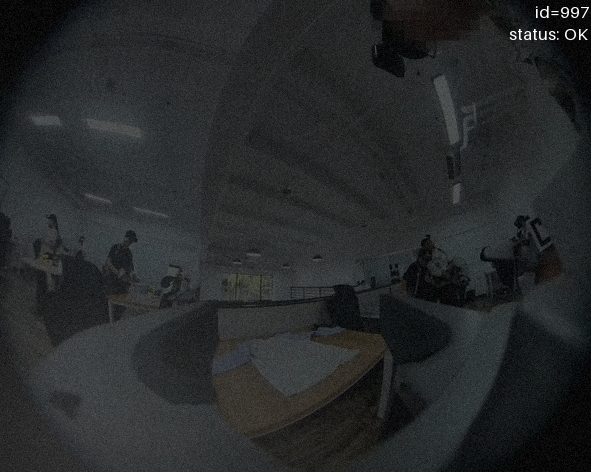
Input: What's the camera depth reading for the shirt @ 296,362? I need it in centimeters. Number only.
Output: 58
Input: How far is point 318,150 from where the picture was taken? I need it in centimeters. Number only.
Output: 261
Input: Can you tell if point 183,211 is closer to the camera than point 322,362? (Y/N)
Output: N
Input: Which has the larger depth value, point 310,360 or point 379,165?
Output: point 379,165
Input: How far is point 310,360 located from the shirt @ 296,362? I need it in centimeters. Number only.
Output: 8
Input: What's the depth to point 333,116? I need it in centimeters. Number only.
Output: 169
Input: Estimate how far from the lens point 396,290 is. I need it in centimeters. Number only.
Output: 299
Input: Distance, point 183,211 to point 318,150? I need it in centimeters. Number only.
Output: 518
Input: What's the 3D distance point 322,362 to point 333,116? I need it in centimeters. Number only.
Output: 269
